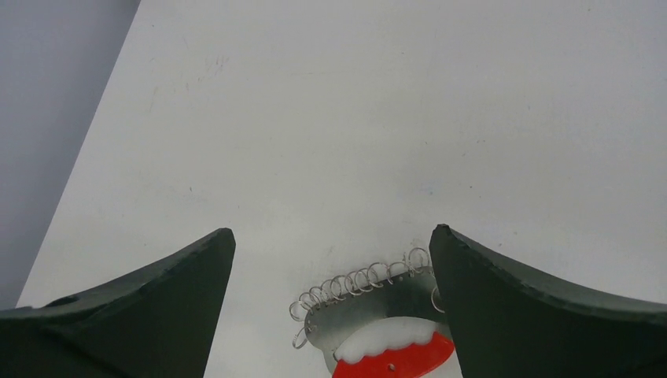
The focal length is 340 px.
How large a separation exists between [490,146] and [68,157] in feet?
2.33

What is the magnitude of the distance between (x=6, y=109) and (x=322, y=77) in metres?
0.53

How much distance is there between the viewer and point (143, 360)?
80 mm

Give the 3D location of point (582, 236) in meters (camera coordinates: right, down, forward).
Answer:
(0.207, 0.037, 0.280)

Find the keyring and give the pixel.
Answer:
[370,306]

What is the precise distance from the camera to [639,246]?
0.26 m

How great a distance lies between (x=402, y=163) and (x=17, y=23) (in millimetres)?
657

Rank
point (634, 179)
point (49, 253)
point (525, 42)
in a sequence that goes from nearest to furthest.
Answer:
1. point (634, 179)
2. point (525, 42)
3. point (49, 253)

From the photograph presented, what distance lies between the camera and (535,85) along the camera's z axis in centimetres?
33.0

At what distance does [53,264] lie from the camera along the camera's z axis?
0.53 m

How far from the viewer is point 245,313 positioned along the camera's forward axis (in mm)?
378

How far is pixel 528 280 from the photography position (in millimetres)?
86

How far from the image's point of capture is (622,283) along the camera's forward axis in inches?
10.28

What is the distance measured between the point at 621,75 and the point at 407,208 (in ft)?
0.74

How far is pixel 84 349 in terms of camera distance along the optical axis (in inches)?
2.40

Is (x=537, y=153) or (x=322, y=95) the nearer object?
(x=537, y=153)

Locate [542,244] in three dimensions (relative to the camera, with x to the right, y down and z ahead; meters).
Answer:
(0.178, 0.045, 0.289)

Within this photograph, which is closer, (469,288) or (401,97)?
(469,288)
